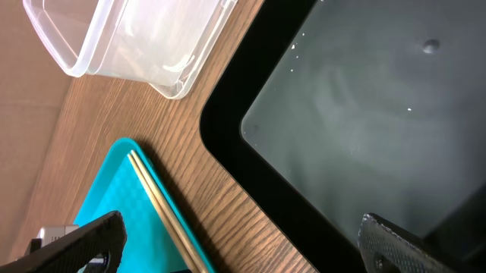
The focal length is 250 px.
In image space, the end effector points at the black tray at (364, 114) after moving up.
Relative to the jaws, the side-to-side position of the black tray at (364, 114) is 3.2in right.
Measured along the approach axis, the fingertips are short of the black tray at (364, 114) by 3.3in.
